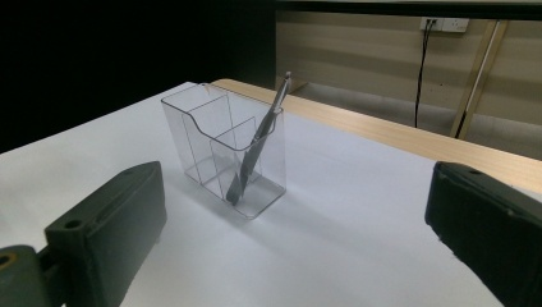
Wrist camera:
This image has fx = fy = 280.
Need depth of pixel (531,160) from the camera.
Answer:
Pixel (531,160) sits about 35.2 cm away.
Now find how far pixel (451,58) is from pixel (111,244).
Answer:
146.6 cm or so.
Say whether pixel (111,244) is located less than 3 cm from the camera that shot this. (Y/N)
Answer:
N.
